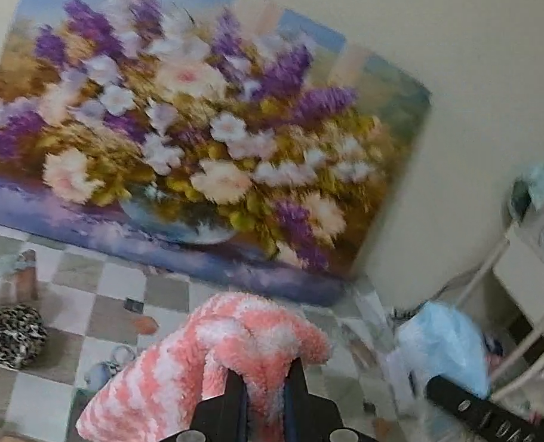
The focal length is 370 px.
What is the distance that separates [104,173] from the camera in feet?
1.458

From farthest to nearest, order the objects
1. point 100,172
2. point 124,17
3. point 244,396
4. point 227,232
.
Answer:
1. point 227,232
2. point 100,172
3. point 124,17
4. point 244,396

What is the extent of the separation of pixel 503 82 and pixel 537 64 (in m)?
0.107

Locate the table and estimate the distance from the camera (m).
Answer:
(93,284), 0.424 m

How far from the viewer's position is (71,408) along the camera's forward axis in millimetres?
279

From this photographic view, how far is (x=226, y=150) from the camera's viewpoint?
47.6 centimetres

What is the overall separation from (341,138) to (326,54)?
0.398 ft

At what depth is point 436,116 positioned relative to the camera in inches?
21.99

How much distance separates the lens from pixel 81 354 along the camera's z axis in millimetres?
336

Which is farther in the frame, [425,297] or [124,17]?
[425,297]

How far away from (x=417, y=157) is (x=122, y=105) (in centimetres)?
46.8

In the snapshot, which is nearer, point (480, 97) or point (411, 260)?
point (480, 97)

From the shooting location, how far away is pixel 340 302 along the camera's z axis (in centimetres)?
62.8

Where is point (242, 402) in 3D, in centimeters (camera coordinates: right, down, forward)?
(-0.8, 4.7, 8.6)

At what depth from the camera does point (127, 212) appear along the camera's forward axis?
0.469 m

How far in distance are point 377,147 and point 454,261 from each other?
358 mm

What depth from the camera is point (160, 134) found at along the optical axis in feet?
1.468

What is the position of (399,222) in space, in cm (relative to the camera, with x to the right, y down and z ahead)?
(23.4, -0.2, 64.9)
